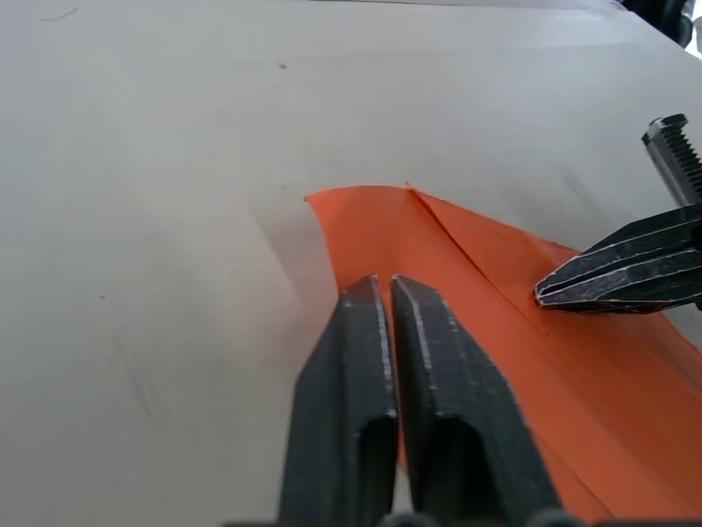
| depth difference (the spot at column 633, row 267 farther than the spot at column 173, row 315) (m) | 0.03 |
| the spot at column 633, row 267 / the spot at column 173, row 315 distance (m) | 0.16 |
| d_depth(the spot at column 292, row 172, the spot at column 108, row 436) (m) | 0.07 |
| foreground pick, the spot at column 214, row 300 vs the spot at column 677, row 202 | spot at column 214, row 300 |
| the spot at column 212, row 261 camera range (m) | 0.14 |
| the spot at column 677, row 202 → the spot at column 212, row 261 length (m) | 0.20 |
